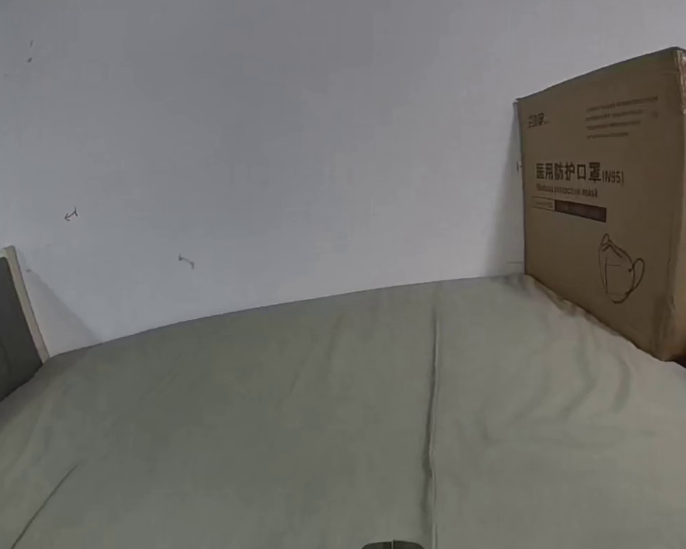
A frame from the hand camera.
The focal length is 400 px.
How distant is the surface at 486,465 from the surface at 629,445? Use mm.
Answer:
~167 millimeters
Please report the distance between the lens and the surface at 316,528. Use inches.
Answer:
~11.9 inches
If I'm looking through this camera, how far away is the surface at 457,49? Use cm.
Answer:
~96.2 centimeters
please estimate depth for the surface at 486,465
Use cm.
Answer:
~34.7 centimeters
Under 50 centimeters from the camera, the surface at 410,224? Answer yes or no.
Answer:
no
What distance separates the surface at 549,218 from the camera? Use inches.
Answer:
~35.3 inches
